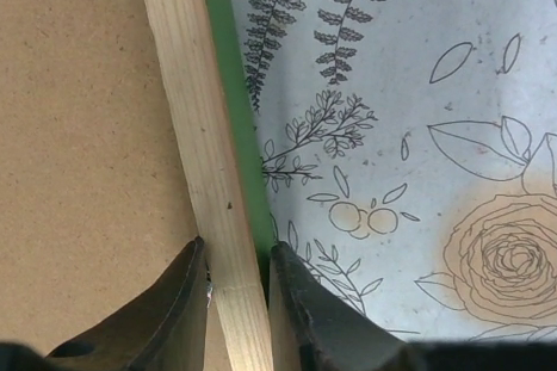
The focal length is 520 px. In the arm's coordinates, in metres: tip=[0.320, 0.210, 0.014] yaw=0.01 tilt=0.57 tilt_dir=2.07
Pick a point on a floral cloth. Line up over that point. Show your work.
Floral cloth: at (501, 127)
Going straight down, the gripper lands at: (238, 253)
Gap right in the picture ≈ 0.064 m
Gap up in the picture ≈ 0.038 m
Picture right, in the arm's axes = (cos(yaw), sin(yaw)) = (cos(0.01), sin(0.01)) = (1.000, 0.010)
Picture up, in the arm's axes = (-sin(yaw), cos(yaw)) = (-0.010, 1.000)
Move = gap right * picture right + gap up * picture up = 0.064 * (1.000, 0.010) + 0.038 * (-0.010, 1.000) = (0.064, 0.039) m
New position = tip + move = (0.320, 0.210) + (0.064, 0.039) = (0.384, 0.249) m
Distance to move = sqrt(0.064^2 + 0.039^2) = 0.075 m
Lined up before moving (within 0.02 m)? 0.075 >= 0.02, so no
